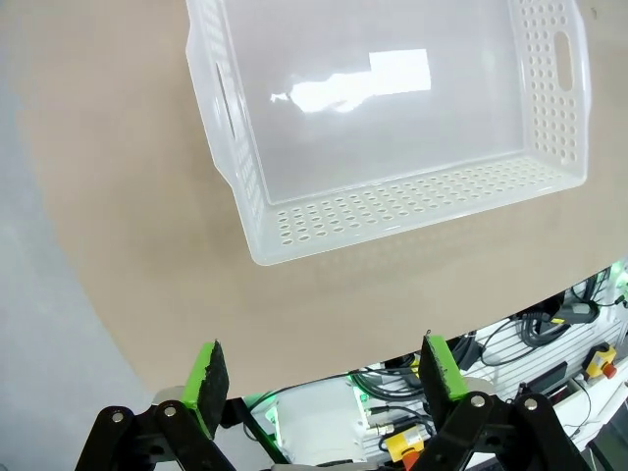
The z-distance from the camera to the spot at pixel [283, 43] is 0.242 m.
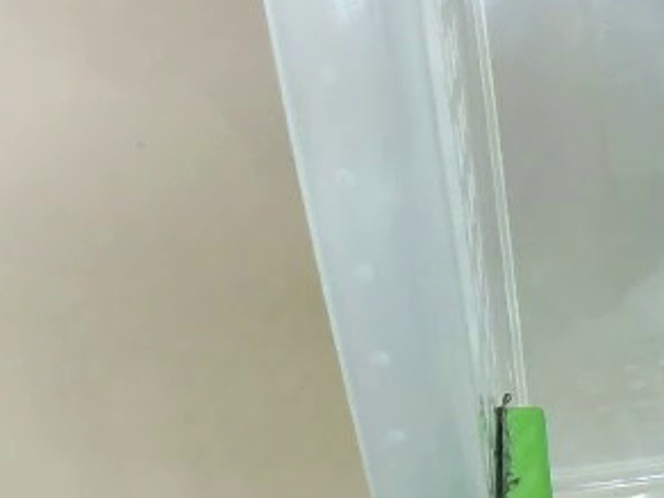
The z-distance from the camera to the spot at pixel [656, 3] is 0.162 m.
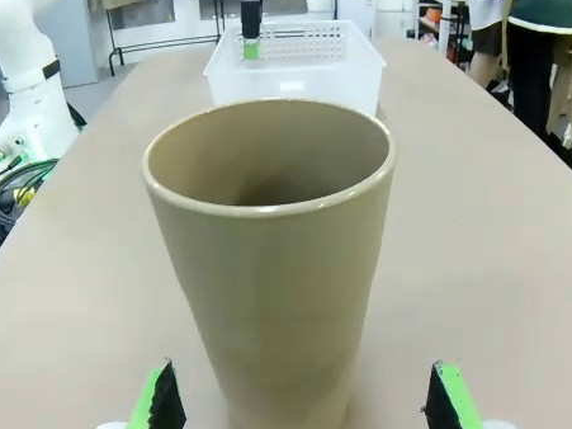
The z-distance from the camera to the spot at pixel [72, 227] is 0.398 m.
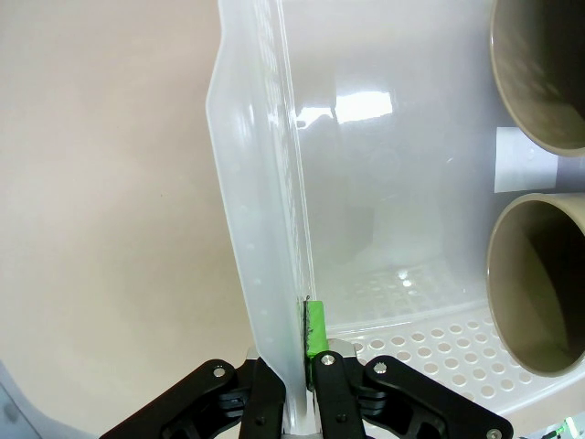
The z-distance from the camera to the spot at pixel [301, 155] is 0.184 m.
